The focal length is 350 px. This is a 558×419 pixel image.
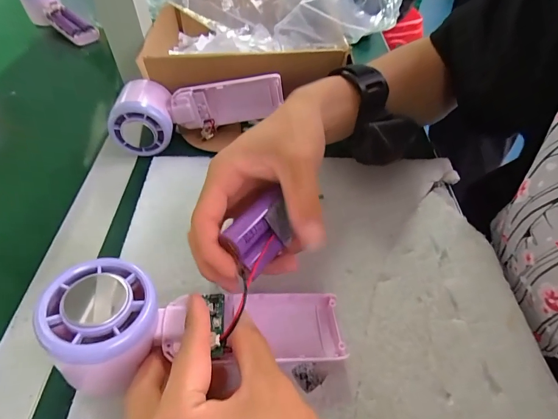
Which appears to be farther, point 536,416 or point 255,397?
point 536,416

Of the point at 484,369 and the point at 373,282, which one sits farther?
the point at 373,282

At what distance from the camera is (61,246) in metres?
0.29

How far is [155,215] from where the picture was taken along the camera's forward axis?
0.29 meters

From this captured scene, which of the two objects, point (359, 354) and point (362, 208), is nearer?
point (359, 354)

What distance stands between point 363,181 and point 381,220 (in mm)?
49

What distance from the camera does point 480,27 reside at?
0.904ft

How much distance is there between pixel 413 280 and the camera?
24.7 centimetres

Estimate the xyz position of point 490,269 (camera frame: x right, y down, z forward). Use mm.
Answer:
(153, 43, 252)

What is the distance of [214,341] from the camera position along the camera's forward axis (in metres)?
0.19

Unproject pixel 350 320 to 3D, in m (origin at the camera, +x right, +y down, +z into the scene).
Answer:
(0.048, 0.074, 0.231)

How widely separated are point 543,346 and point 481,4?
0.27 metres

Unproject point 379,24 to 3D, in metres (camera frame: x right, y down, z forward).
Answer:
(0.142, -0.260, 0.489)

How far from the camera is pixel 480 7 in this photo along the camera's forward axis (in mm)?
290

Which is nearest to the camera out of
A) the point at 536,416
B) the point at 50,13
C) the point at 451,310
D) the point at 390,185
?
the point at 536,416

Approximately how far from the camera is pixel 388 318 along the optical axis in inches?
9.06

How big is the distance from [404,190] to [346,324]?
14.3cm

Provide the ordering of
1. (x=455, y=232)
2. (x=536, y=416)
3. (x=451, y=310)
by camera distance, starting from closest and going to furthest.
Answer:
(x=536, y=416)
(x=451, y=310)
(x=455, y=232)

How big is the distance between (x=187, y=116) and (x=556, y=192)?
0.30m

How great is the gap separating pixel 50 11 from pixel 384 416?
67.8 cm

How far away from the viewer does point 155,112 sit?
322mm

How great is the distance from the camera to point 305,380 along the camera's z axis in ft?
0.70

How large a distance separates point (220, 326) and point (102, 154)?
0.25 m
